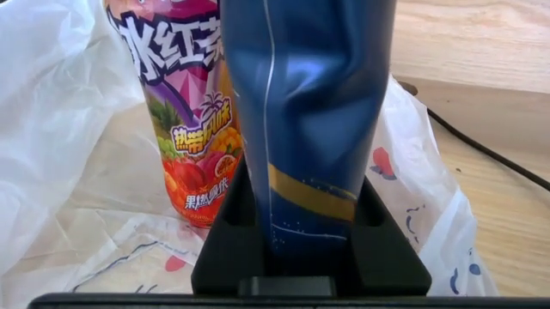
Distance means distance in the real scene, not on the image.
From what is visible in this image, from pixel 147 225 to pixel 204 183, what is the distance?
62mm

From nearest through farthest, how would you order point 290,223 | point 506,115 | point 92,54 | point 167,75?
point 290,223
point 167,75
point 92,54
point 506,115

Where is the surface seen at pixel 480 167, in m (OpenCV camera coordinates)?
(0.167, 0.011, 0.230)

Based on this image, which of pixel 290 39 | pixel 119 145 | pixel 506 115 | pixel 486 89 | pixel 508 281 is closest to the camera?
pixel 290 39

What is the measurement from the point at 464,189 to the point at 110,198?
0.848 feet

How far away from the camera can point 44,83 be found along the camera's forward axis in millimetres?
171

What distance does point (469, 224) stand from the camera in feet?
0.433

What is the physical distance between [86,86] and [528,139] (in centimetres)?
36.9

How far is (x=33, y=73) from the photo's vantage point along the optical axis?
165 mm

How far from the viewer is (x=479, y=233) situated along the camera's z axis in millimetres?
180

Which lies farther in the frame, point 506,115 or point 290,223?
point 506,115

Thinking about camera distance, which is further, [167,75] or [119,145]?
[119,145]

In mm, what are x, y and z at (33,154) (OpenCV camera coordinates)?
(-140, 0, 163)

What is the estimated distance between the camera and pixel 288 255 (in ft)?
0.229

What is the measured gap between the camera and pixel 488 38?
31.3cm

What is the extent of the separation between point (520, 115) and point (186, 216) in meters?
0.330

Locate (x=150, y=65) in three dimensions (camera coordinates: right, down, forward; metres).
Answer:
(-0.051, -0.036, 0.116)

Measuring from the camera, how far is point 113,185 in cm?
20.3

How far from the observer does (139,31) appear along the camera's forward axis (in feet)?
0.344

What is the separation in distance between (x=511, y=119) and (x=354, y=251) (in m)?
0.304

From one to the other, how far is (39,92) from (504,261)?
29.4 cm

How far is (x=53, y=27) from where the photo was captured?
16.6cm

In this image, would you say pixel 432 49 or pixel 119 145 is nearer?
pixel 119 145
